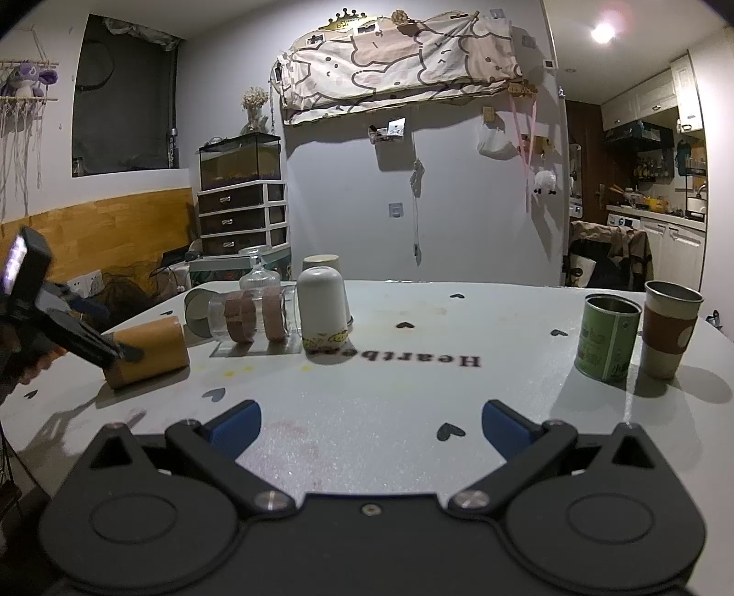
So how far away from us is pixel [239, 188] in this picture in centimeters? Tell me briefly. Approximately 117.9cm.
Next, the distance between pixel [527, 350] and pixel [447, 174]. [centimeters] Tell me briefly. Looks like 97.3cm.
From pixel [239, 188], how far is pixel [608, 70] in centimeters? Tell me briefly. Looks like 263.0cm.
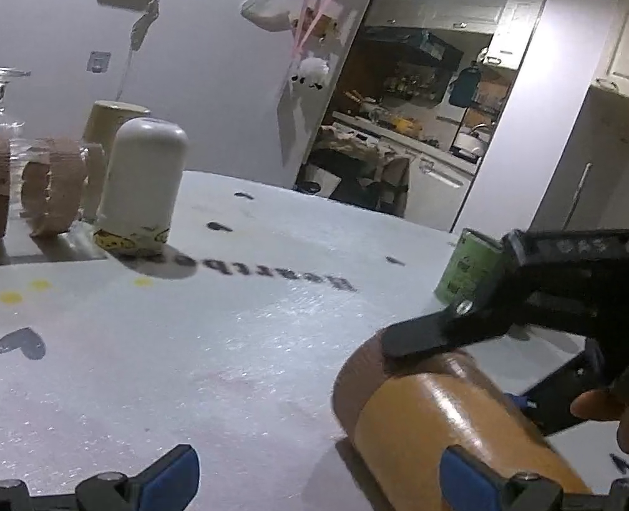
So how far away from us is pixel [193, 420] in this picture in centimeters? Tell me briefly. Approximately 20.4cm.
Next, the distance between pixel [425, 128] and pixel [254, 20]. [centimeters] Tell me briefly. Looks like 229.1cm.
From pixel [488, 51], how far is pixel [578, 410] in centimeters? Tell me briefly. Looks like 250.0cm.
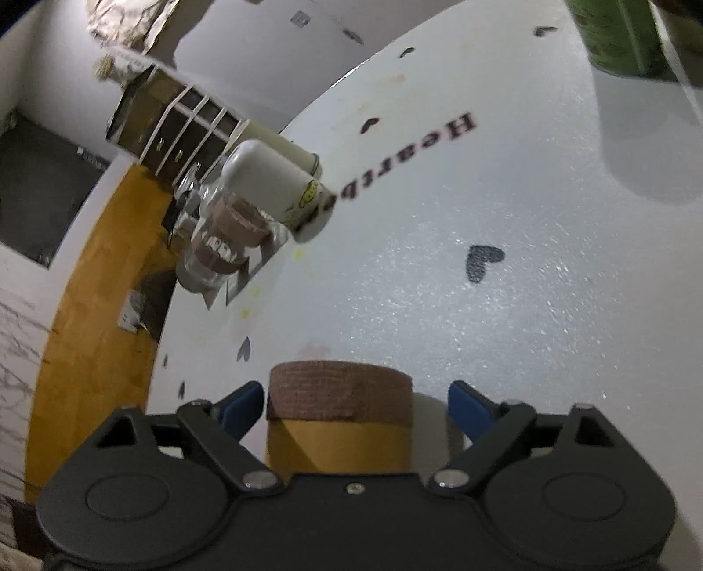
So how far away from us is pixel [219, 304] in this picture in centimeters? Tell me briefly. Approximately 43.2cm.
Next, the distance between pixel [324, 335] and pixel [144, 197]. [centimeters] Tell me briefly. Looks like 149.2cm.
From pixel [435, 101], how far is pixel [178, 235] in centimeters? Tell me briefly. Looks like 128.2cm.
